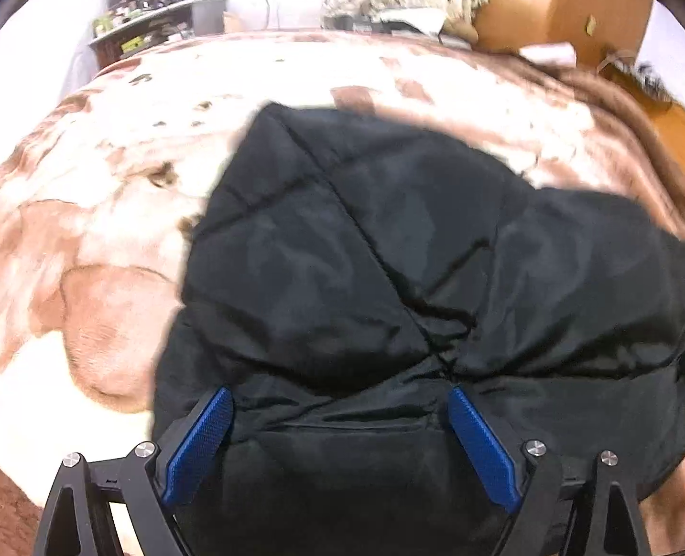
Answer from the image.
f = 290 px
What distance is the spot at <151, 293> from the camera at in centimetres? Answer in a sentence. Answer: I'd estimate 20.7 centimeters.
How far is the spot at <509, 362> from where the picture was taken in centimetres? Tell me briefly. Answer: 9.7 centimeters.
How far does the camera sit from the spot at <460, 116> in centimetres? Tell me briefly. Answer: Roughly 40.6 centimeters.
please estimate depth for the spot at <406, 90>
Answer in centimetres. Answer in a sentence. Answer: It's about 45.3 centimeters away.
dist the spot at <406, 90> to the spot at <460, 116> in centimetres? Answer in a sentence. Answer: The distance is about 11.9 centimeters.
